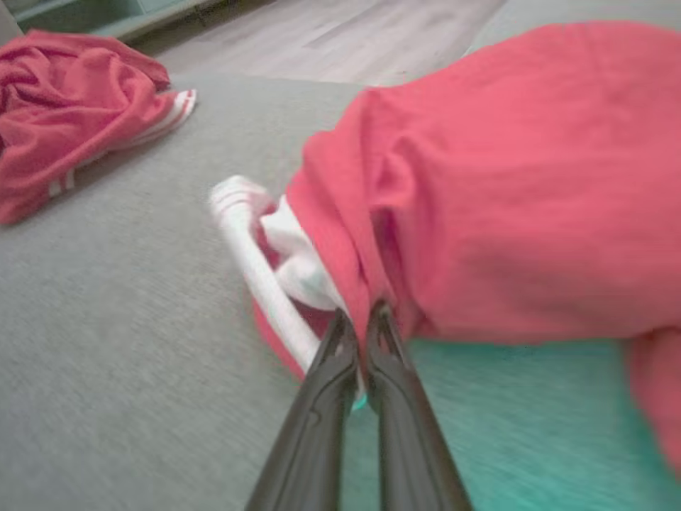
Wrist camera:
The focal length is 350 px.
depth reading for pixel [446, 344] - 114 millimeters.
pixel [488, 462] depth estimate - 89 millimeters.
camera proximity pixel [195, 477] vs pixel [587, 49] - Pixel [195, 477].
sensor-to-pixel [507, 191] distance - 93 millimeters.
pixel [209, 135] observed depth - 263 millimeters.
pixel [672, 318] z-depth - 77 millimeters.
